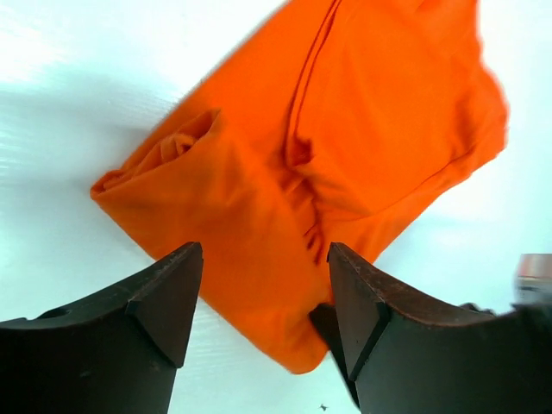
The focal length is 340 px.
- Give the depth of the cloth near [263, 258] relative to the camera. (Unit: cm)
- 21.1 cm
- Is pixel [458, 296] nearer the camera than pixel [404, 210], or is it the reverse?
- Pixel [404, 210]
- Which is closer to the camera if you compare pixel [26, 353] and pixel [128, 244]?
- Pixel [26, 353]
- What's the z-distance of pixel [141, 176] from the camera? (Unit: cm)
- 16.7 cm
